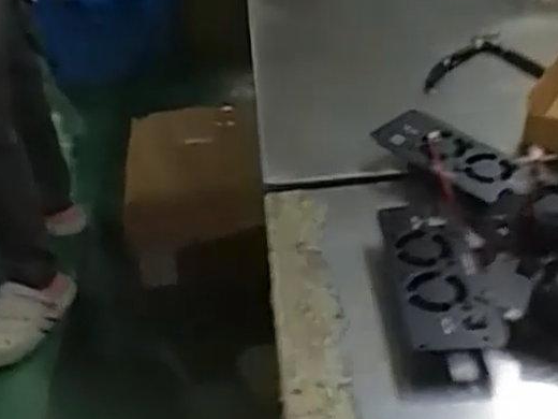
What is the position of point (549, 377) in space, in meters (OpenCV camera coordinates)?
(0.156, 0.097, 0.441)

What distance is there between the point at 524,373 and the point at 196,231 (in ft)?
4.551

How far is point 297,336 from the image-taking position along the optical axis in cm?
48.1

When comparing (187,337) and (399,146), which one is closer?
(399,146)

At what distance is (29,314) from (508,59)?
4.069 ft

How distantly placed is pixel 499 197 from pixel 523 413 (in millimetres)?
189

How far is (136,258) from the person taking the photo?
6.204 feet

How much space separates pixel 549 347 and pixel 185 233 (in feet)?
4.635

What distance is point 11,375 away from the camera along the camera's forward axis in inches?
65.04

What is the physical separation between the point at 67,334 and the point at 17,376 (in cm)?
12.2

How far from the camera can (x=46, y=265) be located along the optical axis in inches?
67.18

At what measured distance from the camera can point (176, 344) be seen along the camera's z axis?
1.656 metres

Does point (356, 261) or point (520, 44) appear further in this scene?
point (520, 44)

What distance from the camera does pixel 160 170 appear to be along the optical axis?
191.7 centimetres

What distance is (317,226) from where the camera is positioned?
574 mm

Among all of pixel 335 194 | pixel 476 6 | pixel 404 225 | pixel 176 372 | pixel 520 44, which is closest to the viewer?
pixel 404 225

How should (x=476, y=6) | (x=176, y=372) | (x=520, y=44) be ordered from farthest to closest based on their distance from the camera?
1. (x=176, y=372)
2. (x=476, y=6)
3. (x=520, y=44)

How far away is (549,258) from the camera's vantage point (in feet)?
1.552

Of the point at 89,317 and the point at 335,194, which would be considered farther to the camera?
the point at 89,317

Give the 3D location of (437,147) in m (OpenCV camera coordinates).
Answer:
(0.125, -0.049, 0.607)

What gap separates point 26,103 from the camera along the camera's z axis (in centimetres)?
183.3

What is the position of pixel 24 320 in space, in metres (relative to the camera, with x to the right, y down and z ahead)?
(-0.527, 0.231, 1.703)

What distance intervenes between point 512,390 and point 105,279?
161.4 centimetres
